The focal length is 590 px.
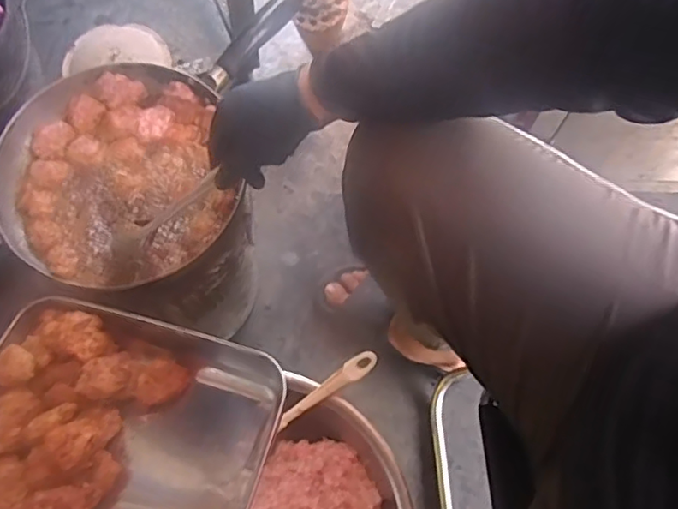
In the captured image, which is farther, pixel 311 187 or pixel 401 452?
pixel 311 187

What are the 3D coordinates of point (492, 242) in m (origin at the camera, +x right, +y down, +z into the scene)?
(0.122, -0.009, 0.483)

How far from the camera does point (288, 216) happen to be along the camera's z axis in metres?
1.07

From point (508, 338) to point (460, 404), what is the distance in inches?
19.20

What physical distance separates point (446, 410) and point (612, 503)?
1.929 feet

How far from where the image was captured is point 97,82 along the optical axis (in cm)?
71.1

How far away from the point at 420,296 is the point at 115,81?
1.525 ft

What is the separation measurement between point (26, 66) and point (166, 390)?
0.63 metres

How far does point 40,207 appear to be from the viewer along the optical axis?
66.4cm

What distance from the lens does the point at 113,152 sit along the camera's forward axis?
2.297ft

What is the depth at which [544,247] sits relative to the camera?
1.582ft

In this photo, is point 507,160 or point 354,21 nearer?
point 507,160

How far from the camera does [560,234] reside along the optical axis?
0.48 m

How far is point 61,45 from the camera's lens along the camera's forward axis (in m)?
1.03

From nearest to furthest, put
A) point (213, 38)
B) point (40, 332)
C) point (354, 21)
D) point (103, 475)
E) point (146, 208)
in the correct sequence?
point (103, 475), point (40, 332), point (146, 208), point (213, 38), point (354, 21)

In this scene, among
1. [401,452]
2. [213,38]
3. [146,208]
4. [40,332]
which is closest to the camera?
[40,332]

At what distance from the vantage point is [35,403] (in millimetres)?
450

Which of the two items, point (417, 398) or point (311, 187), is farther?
point (311, 187)

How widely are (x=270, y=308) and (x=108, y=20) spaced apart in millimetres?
590

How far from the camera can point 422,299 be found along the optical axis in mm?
514

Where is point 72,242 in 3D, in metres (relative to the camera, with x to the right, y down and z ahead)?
(-0.303, -0.013, 0.650)

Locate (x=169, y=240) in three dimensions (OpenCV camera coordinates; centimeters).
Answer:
(-19.4, -1.5, 65.8)

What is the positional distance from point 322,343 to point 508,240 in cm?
50.2
